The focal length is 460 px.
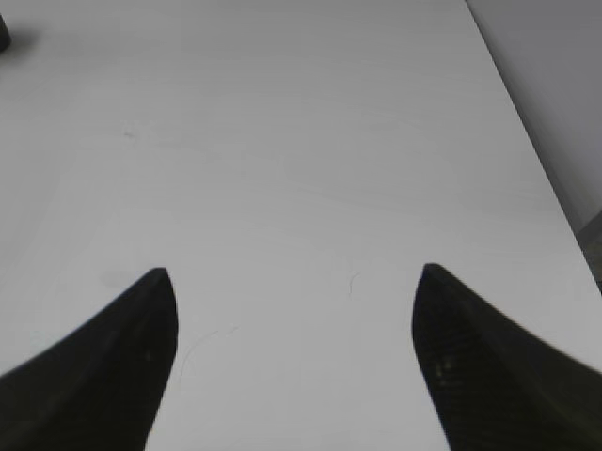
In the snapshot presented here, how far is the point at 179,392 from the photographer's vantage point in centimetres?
31.0

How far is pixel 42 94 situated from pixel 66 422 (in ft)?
1.601

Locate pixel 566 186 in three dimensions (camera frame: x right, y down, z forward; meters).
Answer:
(0.276, -0.023, 0.488)

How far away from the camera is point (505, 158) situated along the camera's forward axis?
463mm

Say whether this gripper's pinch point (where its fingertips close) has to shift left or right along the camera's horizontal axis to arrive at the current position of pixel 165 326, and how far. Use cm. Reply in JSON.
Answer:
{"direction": "left", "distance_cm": 3.2}

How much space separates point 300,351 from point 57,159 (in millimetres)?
281

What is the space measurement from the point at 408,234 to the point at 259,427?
196 mm

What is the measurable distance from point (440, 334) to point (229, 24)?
21.27 inches

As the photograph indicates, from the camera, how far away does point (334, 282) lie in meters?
0.367

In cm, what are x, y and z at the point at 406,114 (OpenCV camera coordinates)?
(11.0, -10.1, 49.3)

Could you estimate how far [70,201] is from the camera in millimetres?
396

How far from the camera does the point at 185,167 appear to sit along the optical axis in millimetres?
428

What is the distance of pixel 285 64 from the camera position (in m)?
0.528

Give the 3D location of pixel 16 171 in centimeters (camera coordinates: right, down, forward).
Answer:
(-25.3, -3.3, 41.1)

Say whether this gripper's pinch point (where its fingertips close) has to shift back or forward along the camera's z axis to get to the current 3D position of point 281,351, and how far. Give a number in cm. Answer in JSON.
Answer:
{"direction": "forward", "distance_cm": 21.0}

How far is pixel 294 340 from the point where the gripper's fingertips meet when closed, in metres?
0.227

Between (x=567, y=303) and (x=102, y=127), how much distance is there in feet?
1.445

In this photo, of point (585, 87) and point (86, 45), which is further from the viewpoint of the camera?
point (86, 45)

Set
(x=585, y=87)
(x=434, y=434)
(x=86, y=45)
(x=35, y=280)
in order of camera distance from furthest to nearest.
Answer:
(x=86, y=45) → (x=585, y=87) → (x=35, y=280) → (x=434, y=434)

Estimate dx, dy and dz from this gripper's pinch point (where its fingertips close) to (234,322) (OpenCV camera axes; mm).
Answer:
(-49, 59, 221)

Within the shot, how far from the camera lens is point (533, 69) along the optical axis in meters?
0.541

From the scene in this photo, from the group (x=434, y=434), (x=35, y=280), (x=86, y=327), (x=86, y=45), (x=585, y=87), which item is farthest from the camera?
(x=86, y=45)

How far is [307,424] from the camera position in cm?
30.4

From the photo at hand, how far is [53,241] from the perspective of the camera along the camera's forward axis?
1.221ft

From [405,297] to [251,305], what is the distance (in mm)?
121

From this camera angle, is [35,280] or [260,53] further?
[260,53]

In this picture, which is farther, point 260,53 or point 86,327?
point 260,53
